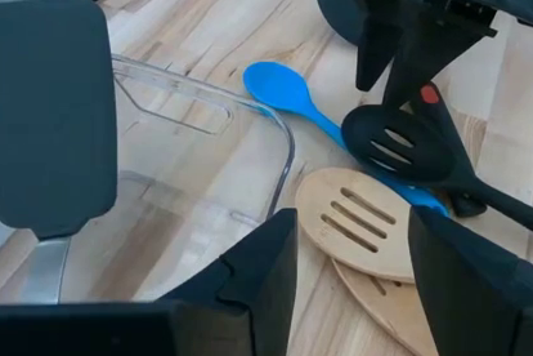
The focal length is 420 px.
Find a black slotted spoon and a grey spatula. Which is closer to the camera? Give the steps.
Black slotted spoon: pixel (395, 143), depth ≈ 29.2 cm
Grey spatula: pixel (28, 45), depth ≈ 21.4 cm
Compare the depths: 21.4 < 29.2
Answer: grey spatula
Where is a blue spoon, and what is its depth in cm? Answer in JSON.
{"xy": [274, 84], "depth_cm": 34.5}
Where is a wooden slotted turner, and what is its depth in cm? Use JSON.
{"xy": [352, 209], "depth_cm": 27.6}
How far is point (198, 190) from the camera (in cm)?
30.0
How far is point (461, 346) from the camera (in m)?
0.077
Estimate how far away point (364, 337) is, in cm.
24.3
